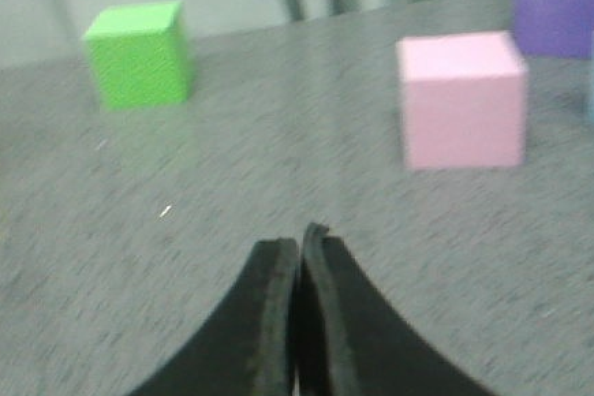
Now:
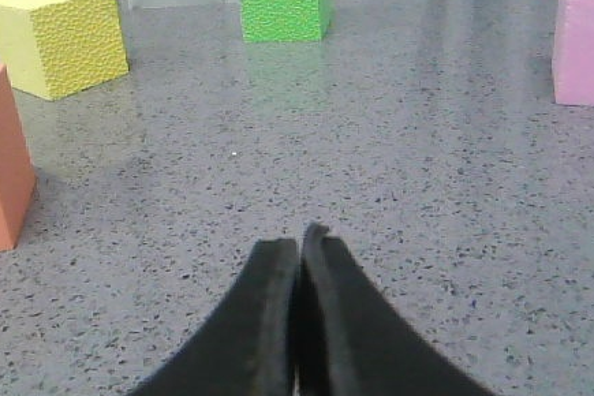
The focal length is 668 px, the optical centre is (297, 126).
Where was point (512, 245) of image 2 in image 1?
hidden
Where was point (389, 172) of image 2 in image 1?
hidden
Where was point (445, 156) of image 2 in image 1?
hidden
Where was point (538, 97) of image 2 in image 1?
[394, 161]
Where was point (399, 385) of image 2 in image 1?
on the gripper
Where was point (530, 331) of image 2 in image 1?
out of view
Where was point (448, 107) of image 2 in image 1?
[313, 181]
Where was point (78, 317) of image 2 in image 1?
out of view
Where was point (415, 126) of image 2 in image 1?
[283, 209]
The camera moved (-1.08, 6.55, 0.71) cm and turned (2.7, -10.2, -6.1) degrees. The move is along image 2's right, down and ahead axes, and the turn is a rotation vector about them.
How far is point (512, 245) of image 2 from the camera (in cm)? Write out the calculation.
Same point in image 1: hidden, so can't triangulate
Estimated depth ≈ 25.4 cm
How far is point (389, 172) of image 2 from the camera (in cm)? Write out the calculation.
Same point in image 1: hidden, so can't triangulate
Estimated depth ≈ 31.2 cm
